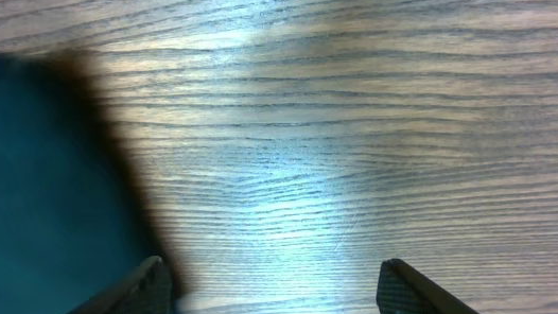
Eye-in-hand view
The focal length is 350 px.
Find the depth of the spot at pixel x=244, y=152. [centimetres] 17.2 cm
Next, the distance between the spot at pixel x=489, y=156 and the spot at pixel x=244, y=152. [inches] 4.6 in
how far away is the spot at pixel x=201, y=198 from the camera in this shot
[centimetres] 18.9 cm
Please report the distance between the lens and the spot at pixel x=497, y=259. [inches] 7.5 in
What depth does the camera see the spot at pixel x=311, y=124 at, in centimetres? 16.2 cm
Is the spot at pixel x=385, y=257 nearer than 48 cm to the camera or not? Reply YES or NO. YES
